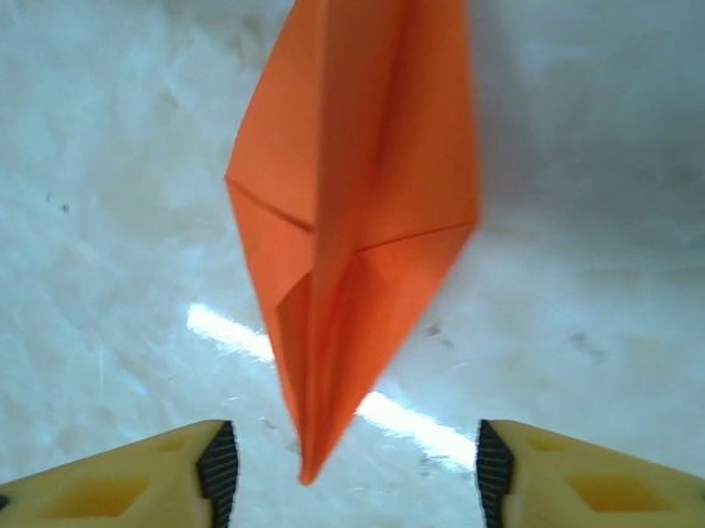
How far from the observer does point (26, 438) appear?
251 millimetres

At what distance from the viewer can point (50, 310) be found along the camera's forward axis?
238mm

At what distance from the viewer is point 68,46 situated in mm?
218

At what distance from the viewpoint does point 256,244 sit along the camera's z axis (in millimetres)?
197

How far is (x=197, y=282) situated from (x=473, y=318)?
11.9 centimetres

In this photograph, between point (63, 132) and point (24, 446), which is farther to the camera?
point (24, 446)

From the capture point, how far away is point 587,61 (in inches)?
6.64

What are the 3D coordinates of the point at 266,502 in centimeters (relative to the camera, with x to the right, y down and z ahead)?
(-3.9, 10.7, 22.1)

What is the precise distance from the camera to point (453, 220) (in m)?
0.173

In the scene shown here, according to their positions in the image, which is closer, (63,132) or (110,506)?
(110,506)

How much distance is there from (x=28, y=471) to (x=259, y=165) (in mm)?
206

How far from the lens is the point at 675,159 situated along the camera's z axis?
166 mm

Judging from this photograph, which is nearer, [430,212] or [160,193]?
[430,212]

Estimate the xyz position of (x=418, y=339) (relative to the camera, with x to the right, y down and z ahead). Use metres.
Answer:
(0.026, 0.030, 0.196)

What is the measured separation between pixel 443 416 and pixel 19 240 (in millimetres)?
215

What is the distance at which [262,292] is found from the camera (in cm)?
19.9

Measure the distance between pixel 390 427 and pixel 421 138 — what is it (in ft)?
0.380
